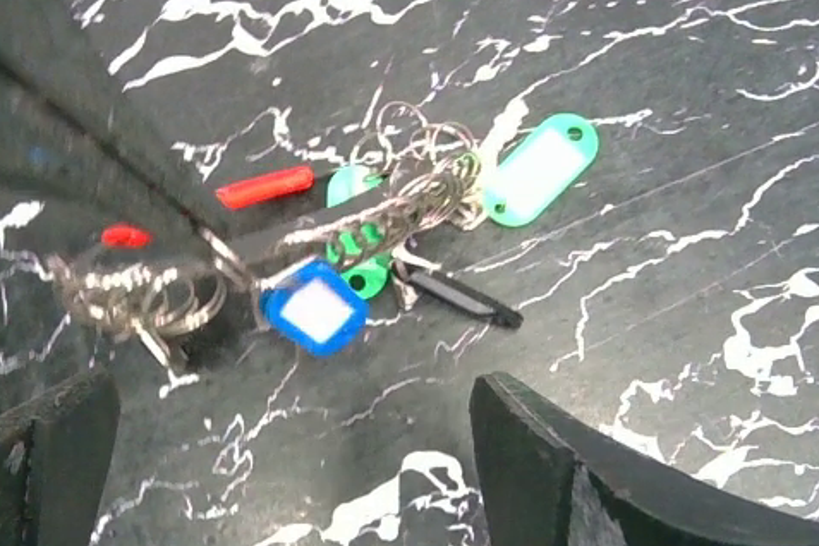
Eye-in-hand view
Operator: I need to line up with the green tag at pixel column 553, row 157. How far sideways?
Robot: Right: 89 mm.
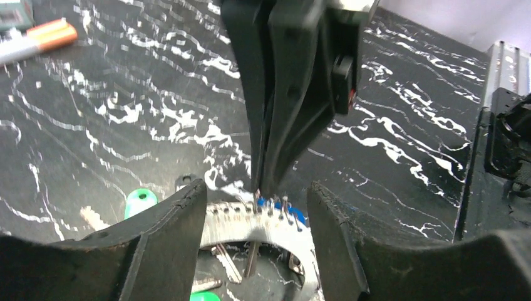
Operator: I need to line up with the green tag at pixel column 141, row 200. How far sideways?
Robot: Left: 92 mm.
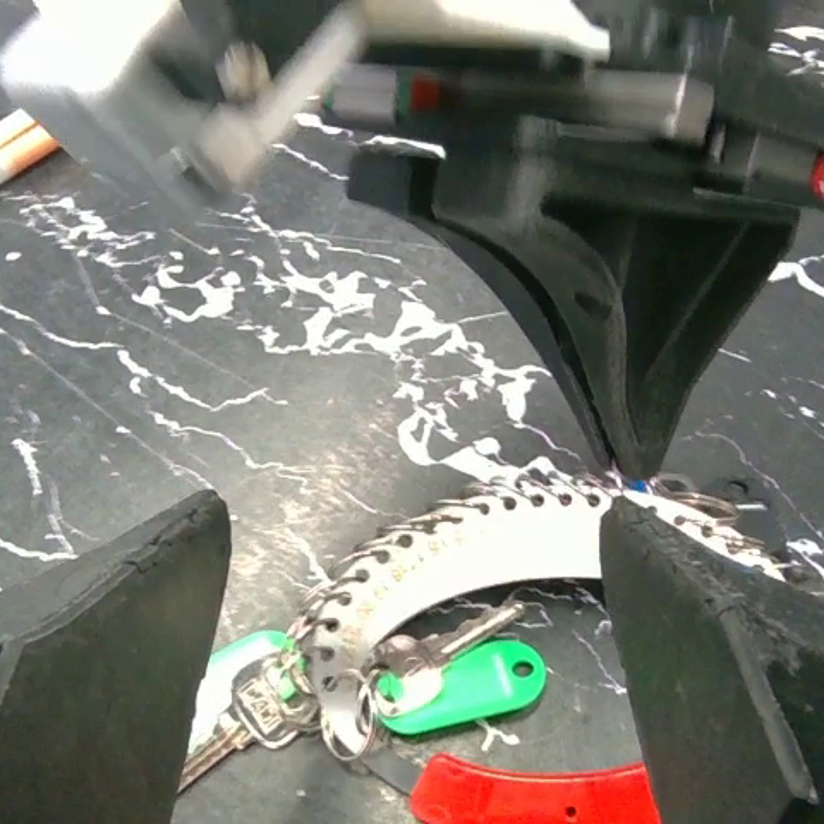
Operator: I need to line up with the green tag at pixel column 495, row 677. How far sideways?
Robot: Right: 22 mm.
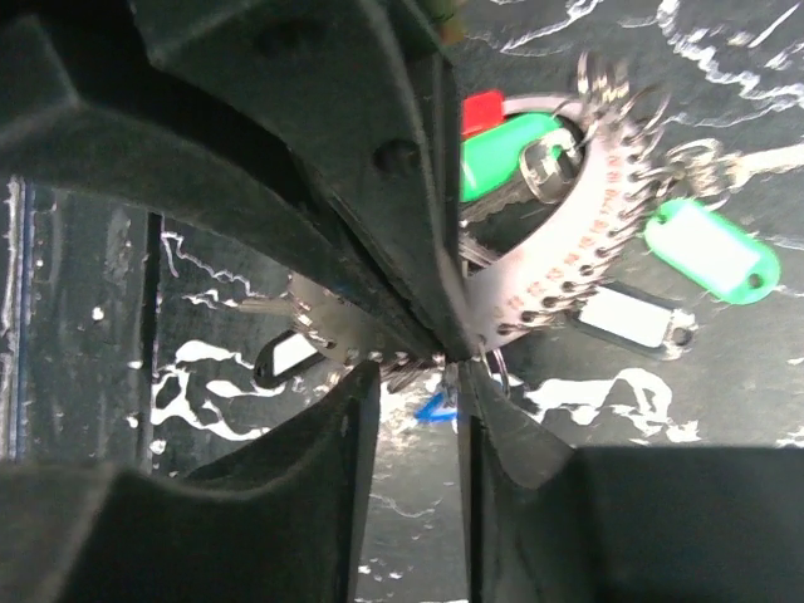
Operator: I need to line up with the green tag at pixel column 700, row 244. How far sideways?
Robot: Right: 101 mm.
